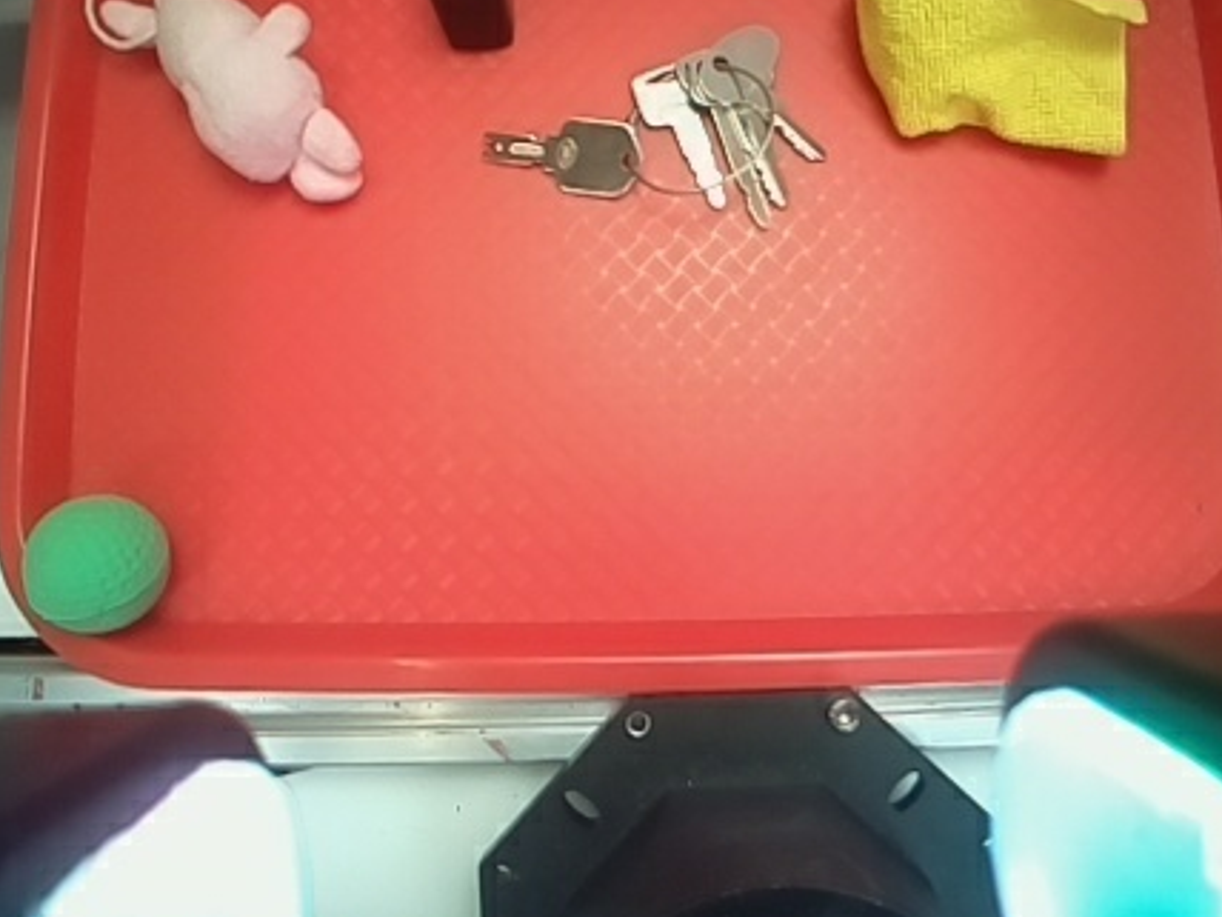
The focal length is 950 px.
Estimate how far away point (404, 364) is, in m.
0.289
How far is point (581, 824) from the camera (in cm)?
24.7
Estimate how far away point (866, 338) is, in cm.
29.1
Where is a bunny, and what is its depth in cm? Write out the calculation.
Position in the image: (261, 115)
Edge pixels: (191, 119), (300, 10)
Size in pixels = √((300 − 191)² + (119 − 10)²) = 154 px
True size ≈ 4.6 cm
Distance from the camera = focal length × true size / size in pixels = 950 × 4.6 / 154 = 28.4 cm
